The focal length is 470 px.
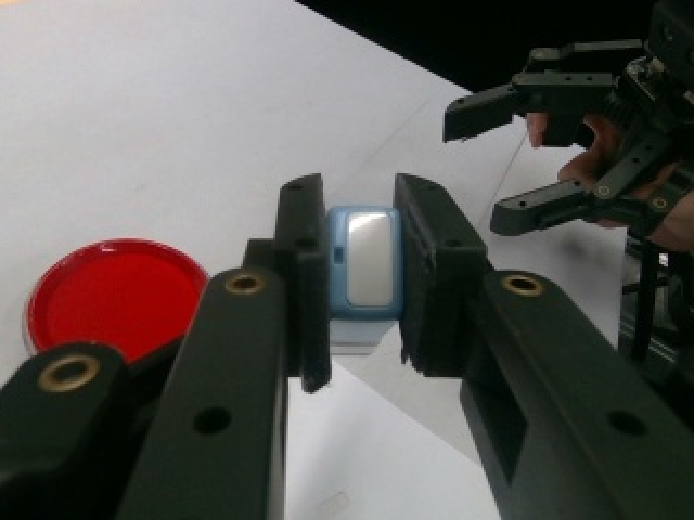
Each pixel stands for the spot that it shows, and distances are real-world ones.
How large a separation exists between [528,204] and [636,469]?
7.28 inches

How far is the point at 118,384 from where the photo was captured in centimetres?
5.9

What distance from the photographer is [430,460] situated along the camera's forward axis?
0.696 feet

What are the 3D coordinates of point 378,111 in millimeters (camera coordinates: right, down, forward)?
(26, -125, 398)

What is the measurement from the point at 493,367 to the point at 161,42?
0.389m

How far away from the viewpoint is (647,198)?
219 mm

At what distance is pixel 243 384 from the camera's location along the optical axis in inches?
2.27

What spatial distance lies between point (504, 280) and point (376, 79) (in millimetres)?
392

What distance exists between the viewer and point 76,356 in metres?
0.061

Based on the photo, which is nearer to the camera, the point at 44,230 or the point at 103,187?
the point at 44,230

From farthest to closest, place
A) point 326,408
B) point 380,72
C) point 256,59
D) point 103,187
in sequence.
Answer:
point 380,72, point 256,59, point 103,187, point 326,408

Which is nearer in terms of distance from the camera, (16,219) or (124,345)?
(124,345)

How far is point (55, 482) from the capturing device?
0.149 feet

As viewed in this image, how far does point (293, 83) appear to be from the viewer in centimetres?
38.8

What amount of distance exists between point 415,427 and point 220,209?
0.160 meters

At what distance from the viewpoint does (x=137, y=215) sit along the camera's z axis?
25.1 centimetres

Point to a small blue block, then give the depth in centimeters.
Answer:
(365, 265), 10.1 centimeters

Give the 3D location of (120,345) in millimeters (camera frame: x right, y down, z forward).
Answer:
(-93, 35, 188)
